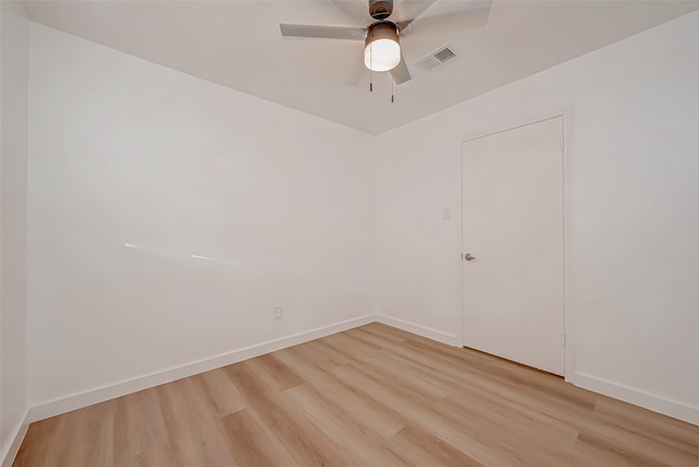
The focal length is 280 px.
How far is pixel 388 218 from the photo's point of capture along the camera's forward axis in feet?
11.7

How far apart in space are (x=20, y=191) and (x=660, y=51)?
158 inches

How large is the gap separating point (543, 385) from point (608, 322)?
65 cm

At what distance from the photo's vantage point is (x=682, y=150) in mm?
1706

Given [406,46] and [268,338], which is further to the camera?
[268,338]

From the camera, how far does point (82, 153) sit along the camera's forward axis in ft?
6.12

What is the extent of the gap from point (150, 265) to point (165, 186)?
62 centimetres

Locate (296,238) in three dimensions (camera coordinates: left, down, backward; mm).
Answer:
(563, 58, -2934)

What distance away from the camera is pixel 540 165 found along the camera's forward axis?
7.52 feet

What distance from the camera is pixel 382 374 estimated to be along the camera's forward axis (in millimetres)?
2266

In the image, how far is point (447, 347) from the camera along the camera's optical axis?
2.82m

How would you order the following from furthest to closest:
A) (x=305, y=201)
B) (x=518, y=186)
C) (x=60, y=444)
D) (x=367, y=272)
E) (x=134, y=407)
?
(x=367, y=272)
(x=305, y=201)
(x=518, y=186)
(x=134, y=407)
(x=60, y=444)

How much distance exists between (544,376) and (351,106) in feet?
9.77

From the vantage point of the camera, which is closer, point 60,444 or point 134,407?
point 60,444

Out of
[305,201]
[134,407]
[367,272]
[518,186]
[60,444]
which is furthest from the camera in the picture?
[367,272]

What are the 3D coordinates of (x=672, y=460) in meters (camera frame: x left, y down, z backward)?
(-1.63, 1.15, -1.39)

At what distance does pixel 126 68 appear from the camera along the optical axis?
201 centimetres

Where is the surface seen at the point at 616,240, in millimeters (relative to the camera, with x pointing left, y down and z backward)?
(-1862, 46, -1925)

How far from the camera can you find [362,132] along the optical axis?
11.7 feet

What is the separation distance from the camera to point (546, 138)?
7.39 feet

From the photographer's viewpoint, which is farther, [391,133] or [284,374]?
[391,133]

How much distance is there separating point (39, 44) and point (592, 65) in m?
3.75

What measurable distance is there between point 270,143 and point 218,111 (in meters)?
0.51
